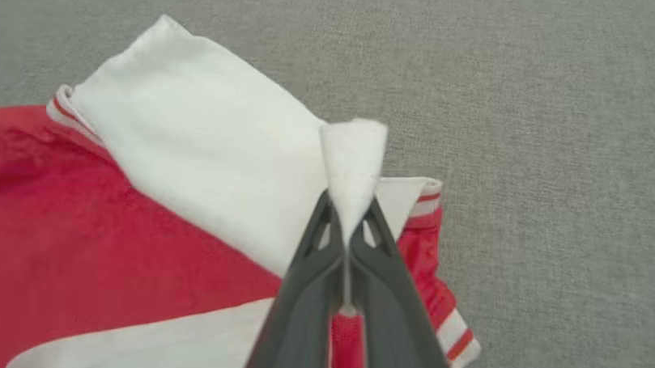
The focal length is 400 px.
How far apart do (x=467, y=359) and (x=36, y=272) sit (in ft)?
0.59

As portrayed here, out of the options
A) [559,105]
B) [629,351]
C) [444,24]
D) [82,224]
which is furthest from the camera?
[444,24]

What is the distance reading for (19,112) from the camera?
181mm

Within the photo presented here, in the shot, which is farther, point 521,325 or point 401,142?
point 401,142

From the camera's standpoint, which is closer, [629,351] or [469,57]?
[629,351]

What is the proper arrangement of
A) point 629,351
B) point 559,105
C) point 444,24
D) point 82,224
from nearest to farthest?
1. point 629,351
2. point 82,224
3. point 559,105
4. point 444,24

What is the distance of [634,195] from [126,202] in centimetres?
23.4

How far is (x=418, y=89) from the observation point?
0.695 feet

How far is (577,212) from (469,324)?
0.240 ft

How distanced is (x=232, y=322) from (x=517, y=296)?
113 mm

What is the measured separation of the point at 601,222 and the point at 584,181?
0.066ft

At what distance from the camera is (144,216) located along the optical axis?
181mm

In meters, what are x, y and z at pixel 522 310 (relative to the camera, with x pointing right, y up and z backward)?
(0.078, -0.050, -0.160)

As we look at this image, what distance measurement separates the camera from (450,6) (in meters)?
0.25

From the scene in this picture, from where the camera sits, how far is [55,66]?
0.755 feet

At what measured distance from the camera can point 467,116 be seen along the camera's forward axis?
7.98 inches

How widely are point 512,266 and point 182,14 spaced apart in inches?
9.38

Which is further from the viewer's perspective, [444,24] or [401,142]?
[444,24]

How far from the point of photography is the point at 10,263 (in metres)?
0.17

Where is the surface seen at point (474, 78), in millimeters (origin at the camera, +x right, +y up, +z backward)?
(80, 58, -215)

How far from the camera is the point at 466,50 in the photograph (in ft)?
0.74

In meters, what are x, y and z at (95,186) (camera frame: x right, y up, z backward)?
(-0.110, -0.001, -0.188)

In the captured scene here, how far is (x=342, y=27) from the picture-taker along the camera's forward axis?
0.24 meters
